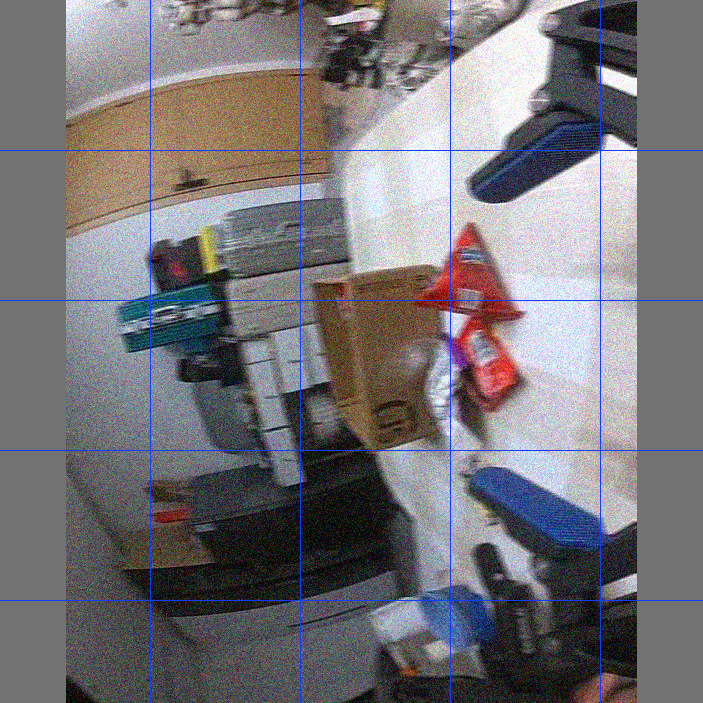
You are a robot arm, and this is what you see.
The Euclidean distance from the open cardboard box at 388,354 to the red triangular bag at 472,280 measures 5.5 inches.
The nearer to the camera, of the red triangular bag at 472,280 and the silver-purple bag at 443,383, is the red triangular bag.
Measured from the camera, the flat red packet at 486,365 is 10.8 inches away.
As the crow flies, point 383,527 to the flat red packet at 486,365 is 111.3 inches.
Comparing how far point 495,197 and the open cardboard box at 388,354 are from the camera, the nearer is point 495,197.
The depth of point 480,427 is 13.6 inches.
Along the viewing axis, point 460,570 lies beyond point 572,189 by 11.8 inches.
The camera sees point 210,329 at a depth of 69.7 inches.
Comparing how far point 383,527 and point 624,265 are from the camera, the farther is point 383,527.
